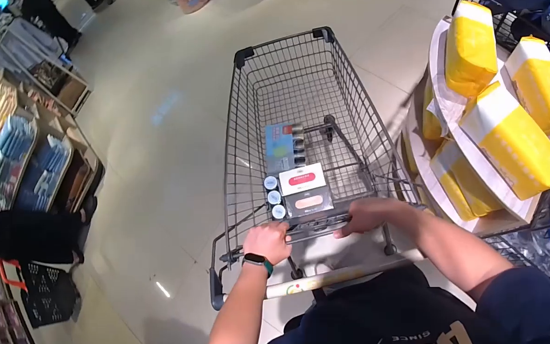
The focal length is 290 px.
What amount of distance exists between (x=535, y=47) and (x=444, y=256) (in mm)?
500

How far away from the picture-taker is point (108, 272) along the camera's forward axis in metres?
1.603

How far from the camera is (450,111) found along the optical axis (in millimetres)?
481

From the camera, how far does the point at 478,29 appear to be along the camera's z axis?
0.424m

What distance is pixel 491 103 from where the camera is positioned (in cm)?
37.0

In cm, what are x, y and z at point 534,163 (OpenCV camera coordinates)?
(41.5, -3.0, 32.0)

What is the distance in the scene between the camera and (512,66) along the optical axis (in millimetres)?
435

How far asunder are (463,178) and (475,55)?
300 mm

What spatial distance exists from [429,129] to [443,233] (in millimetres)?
474

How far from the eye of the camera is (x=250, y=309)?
42.7cm

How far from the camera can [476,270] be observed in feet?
1.004

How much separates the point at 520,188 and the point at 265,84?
38.83 inches

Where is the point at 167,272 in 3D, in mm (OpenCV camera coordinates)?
(-669, 554, 1533)

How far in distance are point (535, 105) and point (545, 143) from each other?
117 millimetres

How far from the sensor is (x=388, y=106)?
1.534m

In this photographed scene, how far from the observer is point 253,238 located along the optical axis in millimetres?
572

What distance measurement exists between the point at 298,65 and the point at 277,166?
40.6 cm

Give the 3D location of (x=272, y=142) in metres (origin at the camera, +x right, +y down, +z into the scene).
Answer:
(-0.012, -0.114, 1.108)
